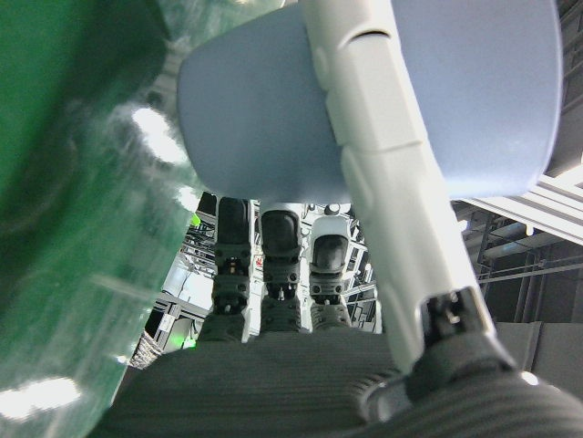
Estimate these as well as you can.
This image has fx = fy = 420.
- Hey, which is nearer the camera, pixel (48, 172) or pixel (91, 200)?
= pixel (48, 172)
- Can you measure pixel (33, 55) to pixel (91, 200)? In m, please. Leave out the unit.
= 0.057
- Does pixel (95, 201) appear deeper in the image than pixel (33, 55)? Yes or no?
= Yes
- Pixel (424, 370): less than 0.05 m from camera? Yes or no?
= No
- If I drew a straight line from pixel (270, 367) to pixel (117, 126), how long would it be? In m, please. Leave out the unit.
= 0.084
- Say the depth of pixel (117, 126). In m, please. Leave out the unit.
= 0.128
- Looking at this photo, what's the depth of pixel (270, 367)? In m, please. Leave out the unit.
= 0.103
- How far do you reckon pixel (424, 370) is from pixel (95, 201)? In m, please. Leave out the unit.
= 0.108
